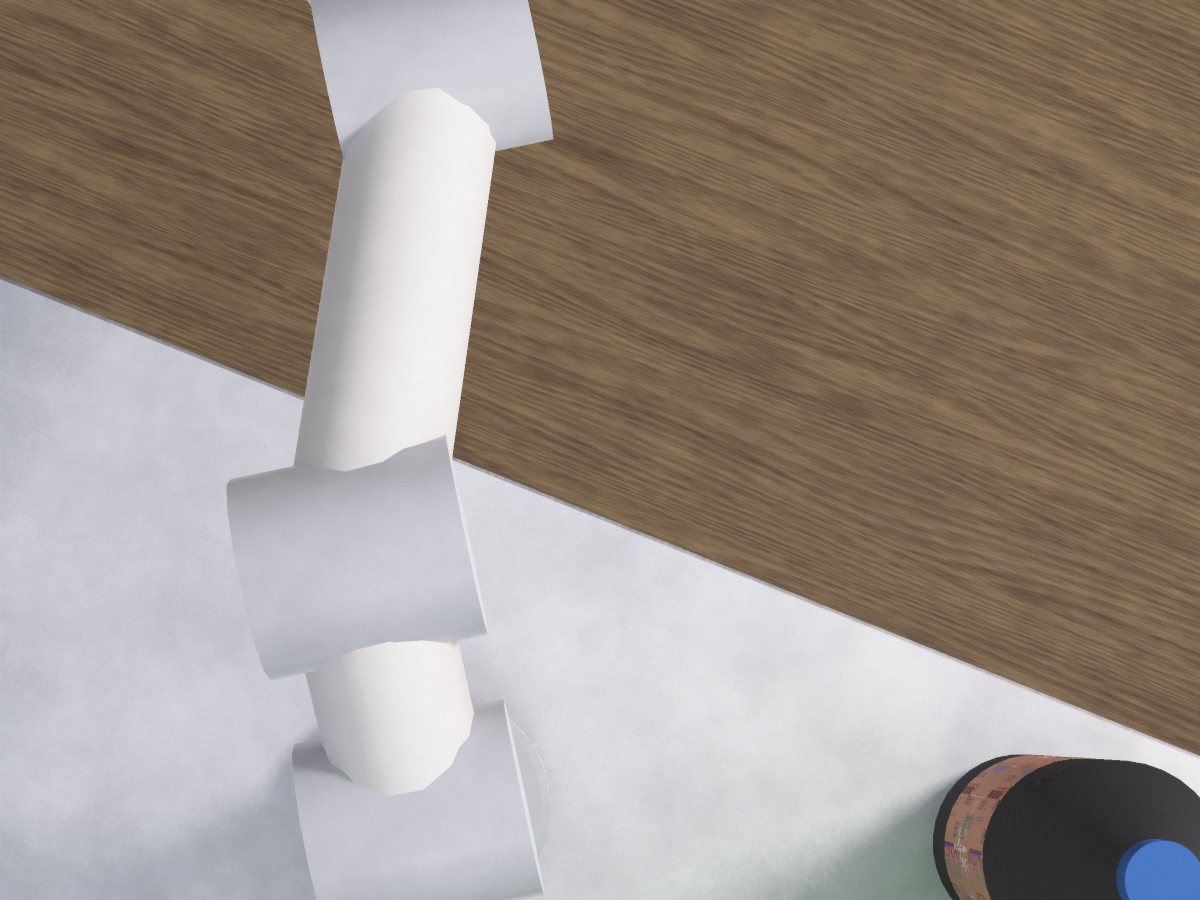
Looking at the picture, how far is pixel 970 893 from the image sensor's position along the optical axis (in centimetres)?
120.8

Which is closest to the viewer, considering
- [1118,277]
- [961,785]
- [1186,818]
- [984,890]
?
[1186,818]

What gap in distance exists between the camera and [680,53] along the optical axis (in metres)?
2.272

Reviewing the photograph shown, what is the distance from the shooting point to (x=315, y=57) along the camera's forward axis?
2.267m

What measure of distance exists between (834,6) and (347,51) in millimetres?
1220

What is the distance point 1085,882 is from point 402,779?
276mm

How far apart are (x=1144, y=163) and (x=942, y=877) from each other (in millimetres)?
1117

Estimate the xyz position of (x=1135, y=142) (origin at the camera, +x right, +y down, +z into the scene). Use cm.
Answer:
(45.9, -26.4, 227.0)

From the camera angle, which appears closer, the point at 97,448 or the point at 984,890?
the point at 984,890

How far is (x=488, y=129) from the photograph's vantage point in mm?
1134

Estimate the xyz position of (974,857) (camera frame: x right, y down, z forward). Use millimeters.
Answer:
(166, 180, 1172)

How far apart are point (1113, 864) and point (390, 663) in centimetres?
29.5

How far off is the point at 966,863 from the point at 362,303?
0.376 metres

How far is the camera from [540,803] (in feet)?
4.163

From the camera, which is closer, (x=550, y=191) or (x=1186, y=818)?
(x=1186, y=818)

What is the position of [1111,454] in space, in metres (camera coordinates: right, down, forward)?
(0.433, 0.004, 2.241)

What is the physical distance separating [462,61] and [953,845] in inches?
16.93

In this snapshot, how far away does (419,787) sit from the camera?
3.547 feet

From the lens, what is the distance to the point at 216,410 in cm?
132.1

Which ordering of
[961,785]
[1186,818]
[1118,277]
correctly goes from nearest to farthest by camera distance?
1. [1186,818]
2. [961,785]
3. [1118,277]

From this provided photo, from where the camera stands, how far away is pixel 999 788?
1.178 metres

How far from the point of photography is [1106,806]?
1.047 m

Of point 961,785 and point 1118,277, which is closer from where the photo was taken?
point 961,785
